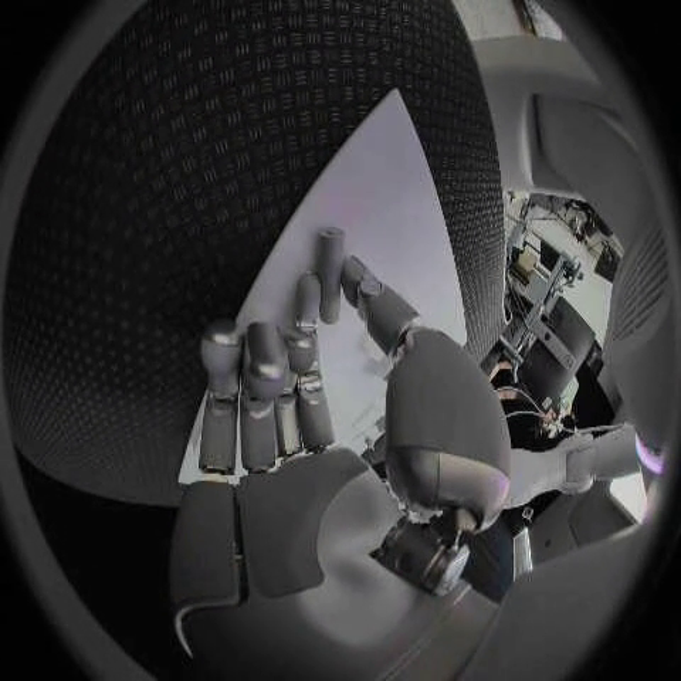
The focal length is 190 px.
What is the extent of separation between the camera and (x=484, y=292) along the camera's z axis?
10.83 inches

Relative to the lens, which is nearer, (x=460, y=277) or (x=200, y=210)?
(x=200, y=210)

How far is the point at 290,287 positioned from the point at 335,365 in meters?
0.086

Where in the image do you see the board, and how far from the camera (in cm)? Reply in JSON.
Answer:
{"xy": [385, 185], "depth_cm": 10.5}

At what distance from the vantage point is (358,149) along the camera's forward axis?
0.087 m

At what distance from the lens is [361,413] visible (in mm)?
281

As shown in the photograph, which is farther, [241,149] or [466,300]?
[466,300]

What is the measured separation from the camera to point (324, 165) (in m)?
0.088

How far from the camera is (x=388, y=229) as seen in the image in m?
0.125

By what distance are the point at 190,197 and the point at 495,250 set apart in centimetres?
35.9

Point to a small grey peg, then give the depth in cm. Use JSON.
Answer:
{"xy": [329, 263], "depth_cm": 11.4}

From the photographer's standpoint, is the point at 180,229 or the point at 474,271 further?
the point at 474,271

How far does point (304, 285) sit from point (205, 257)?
62 millimetres

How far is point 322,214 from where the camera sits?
10.1 cm

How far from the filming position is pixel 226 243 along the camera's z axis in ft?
0.293

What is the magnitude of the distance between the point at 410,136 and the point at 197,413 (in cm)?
24.5

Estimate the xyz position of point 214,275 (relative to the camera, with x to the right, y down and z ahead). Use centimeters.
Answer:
(-7.1, -3.0, 9.6)

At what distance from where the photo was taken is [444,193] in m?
0.127

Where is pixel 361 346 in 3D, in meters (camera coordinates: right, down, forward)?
(0.025, 0.006, 0.187)
